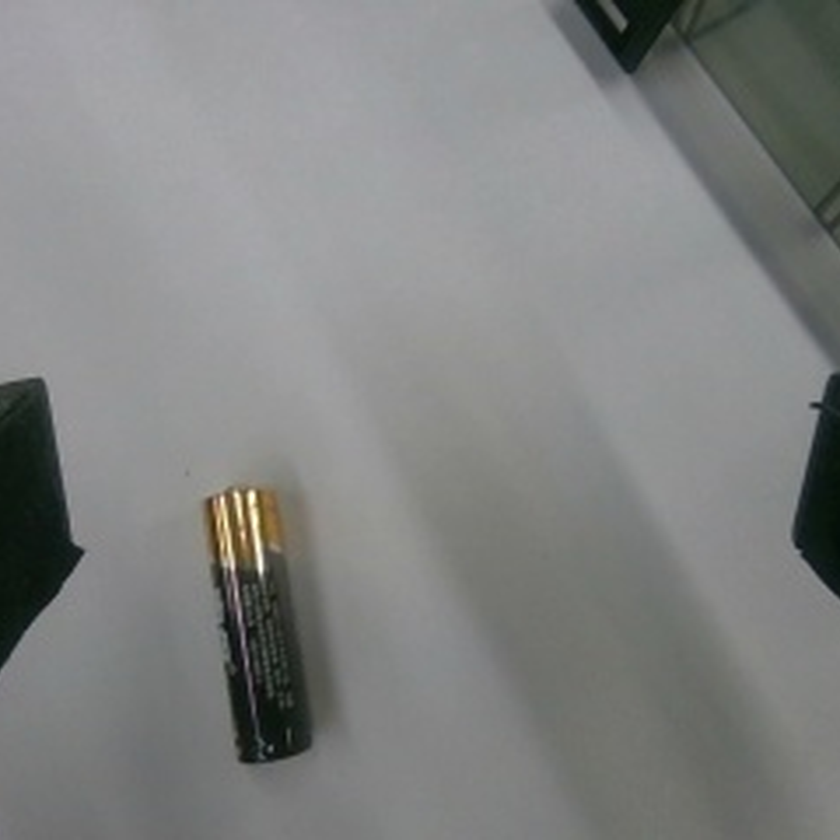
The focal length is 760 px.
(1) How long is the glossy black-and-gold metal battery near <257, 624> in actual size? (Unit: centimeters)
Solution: About 4.9 cm, I think.
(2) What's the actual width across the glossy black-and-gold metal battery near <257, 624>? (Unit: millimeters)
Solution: I'd say 12 mm.
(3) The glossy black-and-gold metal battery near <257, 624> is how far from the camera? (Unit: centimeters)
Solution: The depth is 13.8 cm.
